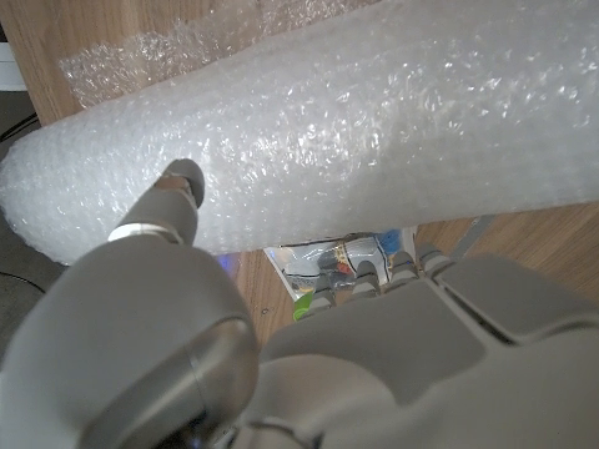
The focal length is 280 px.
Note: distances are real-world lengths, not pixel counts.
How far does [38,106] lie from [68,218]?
15.9 centimetres

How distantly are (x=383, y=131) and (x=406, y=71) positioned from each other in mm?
26

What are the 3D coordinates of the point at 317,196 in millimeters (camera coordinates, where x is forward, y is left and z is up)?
(158, -11, 15)

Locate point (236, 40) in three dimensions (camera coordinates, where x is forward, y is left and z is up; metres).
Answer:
(0.219, 0.048, 0.130)

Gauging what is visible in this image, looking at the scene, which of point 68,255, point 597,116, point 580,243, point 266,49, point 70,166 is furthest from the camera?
point 580,243

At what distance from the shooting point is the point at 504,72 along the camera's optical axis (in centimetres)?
12.0

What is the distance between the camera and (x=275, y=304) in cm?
42.8

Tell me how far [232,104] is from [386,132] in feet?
0.272

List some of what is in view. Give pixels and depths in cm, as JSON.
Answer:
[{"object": "roll", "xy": [393, 139], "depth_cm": 13.5}]

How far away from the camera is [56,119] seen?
0.284m

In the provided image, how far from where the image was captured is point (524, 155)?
128 mm

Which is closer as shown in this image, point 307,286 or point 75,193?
point 75,193

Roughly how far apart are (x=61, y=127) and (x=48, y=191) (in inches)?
1.74

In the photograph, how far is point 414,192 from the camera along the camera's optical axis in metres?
0.148

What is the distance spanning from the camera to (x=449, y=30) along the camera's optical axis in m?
0.127

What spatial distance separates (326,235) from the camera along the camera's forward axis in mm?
187

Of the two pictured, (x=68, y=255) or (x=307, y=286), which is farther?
(x=307, y=286)

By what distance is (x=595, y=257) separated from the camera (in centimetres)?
30.1
